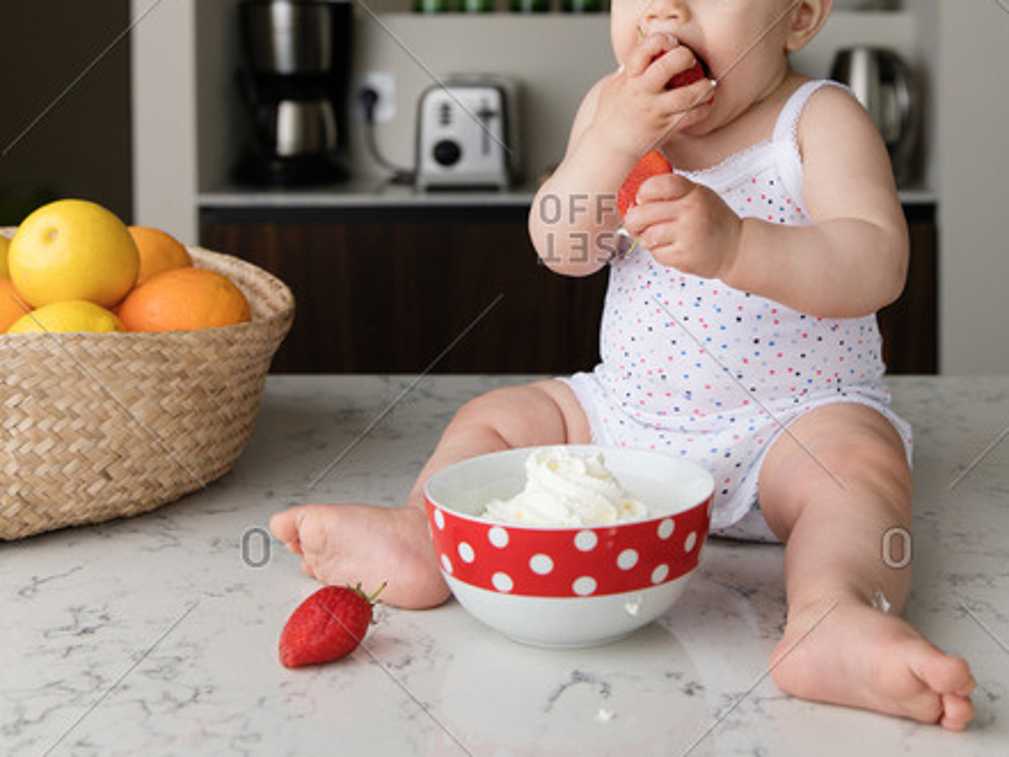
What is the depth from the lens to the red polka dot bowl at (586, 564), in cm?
71.4
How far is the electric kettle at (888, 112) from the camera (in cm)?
279.7
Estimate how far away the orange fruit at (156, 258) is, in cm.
107.3
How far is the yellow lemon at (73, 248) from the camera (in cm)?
97.3
